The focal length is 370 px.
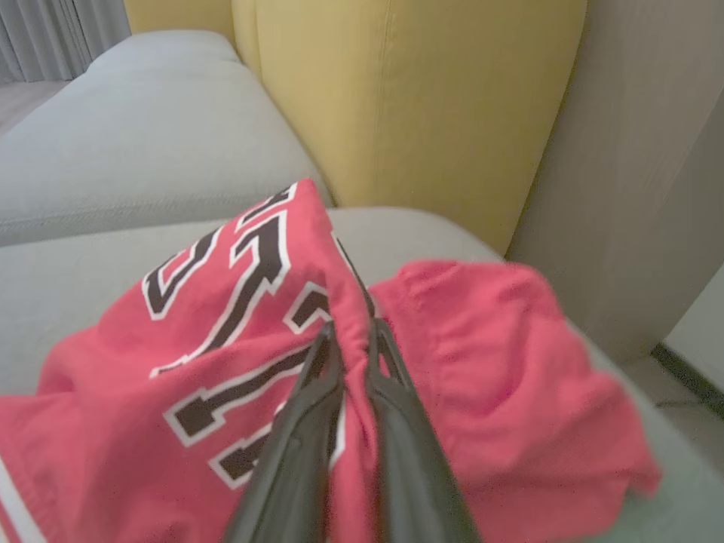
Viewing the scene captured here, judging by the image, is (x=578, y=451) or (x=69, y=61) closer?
(x=578, y=451)

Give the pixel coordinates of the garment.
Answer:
(182, 421)

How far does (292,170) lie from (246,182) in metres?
0.078

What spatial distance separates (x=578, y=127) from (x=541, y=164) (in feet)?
0.264

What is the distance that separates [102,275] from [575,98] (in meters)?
0.624

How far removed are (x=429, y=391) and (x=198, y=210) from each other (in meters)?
0.451

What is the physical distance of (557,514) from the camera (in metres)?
0.159

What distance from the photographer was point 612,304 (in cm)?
57.7

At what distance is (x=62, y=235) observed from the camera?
0.463 metres

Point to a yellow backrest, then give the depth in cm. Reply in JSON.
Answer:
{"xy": [409, 99], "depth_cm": 49.3}

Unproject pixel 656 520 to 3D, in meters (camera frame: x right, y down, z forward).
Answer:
(0.149, 0.125, 0.176)

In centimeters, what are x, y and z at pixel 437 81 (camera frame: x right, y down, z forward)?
(9.3, -23.6, 48.5)

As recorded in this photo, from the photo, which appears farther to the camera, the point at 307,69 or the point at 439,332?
the point at 307,69

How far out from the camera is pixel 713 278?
1.940ft

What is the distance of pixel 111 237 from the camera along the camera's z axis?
1.109 ft

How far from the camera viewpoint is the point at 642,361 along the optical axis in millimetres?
675

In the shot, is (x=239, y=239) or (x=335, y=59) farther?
(x=335, y=59)

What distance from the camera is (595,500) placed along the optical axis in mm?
166

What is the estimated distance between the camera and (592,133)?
536 millimetres
